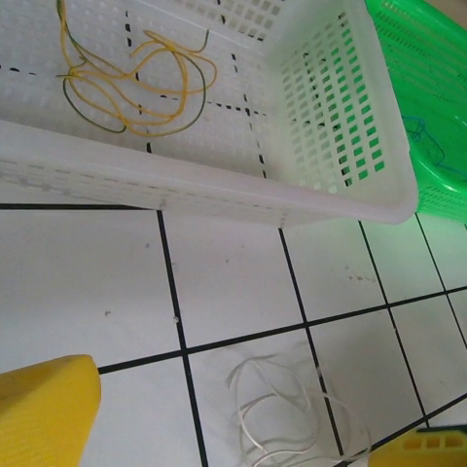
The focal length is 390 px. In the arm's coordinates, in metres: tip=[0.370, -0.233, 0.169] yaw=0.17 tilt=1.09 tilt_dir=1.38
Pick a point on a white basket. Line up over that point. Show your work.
White basket: at (298, 140)
Where the gripper would land: (122, 415)
Offset right in the image ≈ 0.096 m
Offset up in the image ≈ 0.225 m
Image right, in the arm's axes = (cos(yaw), sin(yaw)) = (cos(0.17), sin(0.17)) = (0.986, 0.169)
Image up, in the arm's axes = (-sin(yaw), cos(yaw)) = (-0.169, 0.986)
Move = offset right · image right + offset up · image up = 0.096 · (0.986, 0.169) + 0.225 · (-0.169, 0.986) = (0.057, 0.238) m
New position = tip + move = (0.370, -0.233) + (0.057, 0.238) = (0.427, 0.005) m
Length of the move = √(0.057² + 0.238²) = 0.245 m
Already lined up (within 0.02 m)? 0.245 ≥ 0.02, so no
